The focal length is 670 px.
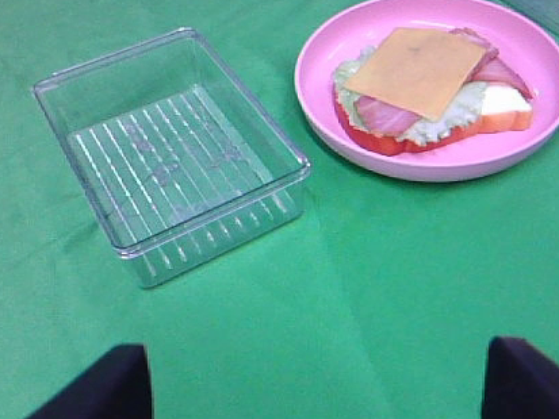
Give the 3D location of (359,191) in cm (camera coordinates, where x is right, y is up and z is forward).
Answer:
(5.7, 1.3, 47.6)

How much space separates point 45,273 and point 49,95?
0.468 feet

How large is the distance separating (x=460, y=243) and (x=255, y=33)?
0.956ft

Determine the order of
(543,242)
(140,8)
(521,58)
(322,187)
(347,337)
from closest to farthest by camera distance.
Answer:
(347,337) → (543,242) → (322,187) → (521,58) → (140,8)

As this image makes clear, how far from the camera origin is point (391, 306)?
412 millimetres

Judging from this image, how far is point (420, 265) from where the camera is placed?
0.430 metres

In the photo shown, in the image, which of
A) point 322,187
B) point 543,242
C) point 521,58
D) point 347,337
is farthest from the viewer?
point 521,58

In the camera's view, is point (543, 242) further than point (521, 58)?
No

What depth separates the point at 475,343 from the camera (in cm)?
39.1

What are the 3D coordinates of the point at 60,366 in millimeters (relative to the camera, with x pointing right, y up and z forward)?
(-130, -94, 406)

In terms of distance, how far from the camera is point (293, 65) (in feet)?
1.898

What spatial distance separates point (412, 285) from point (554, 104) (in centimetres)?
18.7

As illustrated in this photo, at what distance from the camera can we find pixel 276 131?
1.500ft

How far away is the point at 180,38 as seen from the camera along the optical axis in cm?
53.6

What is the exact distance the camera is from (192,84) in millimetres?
567

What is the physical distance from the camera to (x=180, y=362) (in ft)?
1.311

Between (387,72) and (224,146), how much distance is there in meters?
0.137

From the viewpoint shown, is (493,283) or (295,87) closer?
(493,283)

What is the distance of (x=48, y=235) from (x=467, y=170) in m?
0.293

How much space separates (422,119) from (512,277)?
133mm

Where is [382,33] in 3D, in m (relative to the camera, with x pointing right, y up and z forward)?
(0.089, 0.153, 0.575)

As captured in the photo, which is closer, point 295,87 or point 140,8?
point 295,87

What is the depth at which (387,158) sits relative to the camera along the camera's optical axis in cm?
45.9
